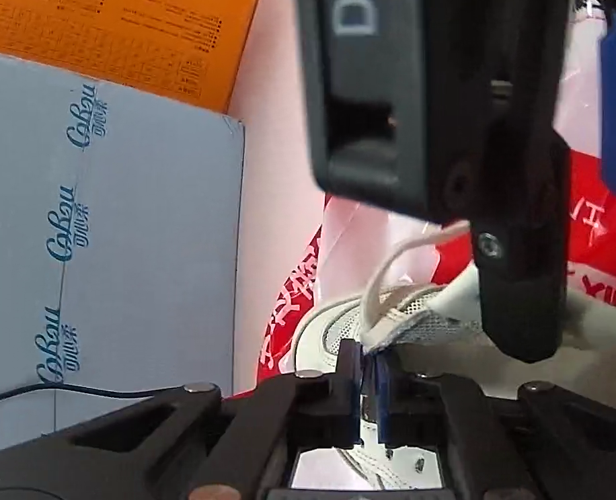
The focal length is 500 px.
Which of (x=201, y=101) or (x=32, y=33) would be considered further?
(x=201, y=101)

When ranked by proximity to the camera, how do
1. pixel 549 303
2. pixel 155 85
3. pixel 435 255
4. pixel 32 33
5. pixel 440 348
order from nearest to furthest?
1. pixel 549 303
2. pixel 440 348
3. pixel 435 255
4. pixel 32 33
5. pixel 155 85

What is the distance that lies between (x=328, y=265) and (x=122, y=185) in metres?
0.208

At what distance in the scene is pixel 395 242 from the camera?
0.234 metres

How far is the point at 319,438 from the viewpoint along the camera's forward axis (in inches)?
4.18

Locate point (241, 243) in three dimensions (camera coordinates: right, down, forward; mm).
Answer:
(-56, -5, 420)

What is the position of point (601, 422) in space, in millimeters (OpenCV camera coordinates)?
(52, 32, 77)

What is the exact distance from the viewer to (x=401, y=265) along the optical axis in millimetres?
234

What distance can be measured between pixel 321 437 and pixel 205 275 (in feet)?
1.051

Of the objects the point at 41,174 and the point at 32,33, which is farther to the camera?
the point at 32,33

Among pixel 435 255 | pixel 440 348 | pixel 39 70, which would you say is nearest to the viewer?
pixel 440 348

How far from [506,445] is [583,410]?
21 millimetres

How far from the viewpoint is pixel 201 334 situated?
1.312 ft

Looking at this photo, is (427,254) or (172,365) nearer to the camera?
(427,254)

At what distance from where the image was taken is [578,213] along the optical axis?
16.4cm

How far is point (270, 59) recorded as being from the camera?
441mm

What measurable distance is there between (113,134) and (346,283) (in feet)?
0.829

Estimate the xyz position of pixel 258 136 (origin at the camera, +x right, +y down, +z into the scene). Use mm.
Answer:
(-44, -98, 429)

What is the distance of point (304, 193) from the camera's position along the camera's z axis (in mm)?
349

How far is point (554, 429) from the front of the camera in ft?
0.244

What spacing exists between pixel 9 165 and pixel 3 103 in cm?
5.4

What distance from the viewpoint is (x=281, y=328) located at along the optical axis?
0.990 ft

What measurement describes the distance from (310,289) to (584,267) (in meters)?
0.158
